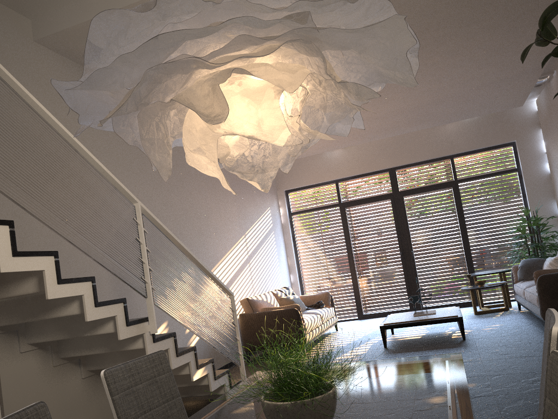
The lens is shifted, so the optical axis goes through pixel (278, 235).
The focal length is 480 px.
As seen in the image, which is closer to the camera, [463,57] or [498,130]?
[463,57]

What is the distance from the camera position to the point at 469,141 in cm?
911

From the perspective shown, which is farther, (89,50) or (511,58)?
(511,58)

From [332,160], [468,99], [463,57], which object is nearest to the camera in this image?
[463,57]

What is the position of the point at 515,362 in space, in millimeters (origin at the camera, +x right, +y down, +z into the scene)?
(2256, 1206, 4608)

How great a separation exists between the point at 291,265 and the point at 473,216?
3728 millimetres

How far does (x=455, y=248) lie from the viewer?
932 centimetres

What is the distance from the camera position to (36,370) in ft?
12.1

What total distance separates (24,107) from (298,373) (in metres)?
2.36

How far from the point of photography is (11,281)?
292cm

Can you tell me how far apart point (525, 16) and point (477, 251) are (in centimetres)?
506

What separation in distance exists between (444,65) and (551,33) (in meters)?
2.28

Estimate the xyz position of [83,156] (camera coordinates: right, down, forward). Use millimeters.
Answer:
(-1311, -535, 3237)

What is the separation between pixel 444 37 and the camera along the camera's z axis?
17.1 ft

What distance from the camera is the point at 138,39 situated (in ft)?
4.21

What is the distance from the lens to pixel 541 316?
5.73 m

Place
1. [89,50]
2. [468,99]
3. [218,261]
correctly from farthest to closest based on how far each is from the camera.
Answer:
[468,99]
[218,261]
[89,50]

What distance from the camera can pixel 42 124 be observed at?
2889 millimetres

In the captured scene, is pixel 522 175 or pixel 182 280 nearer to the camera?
pixel 182 280

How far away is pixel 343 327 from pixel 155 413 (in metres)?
7.18

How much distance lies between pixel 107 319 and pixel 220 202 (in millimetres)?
4201

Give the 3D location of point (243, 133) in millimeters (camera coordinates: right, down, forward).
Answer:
(-105, -305, 1435)

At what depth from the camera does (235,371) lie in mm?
6405
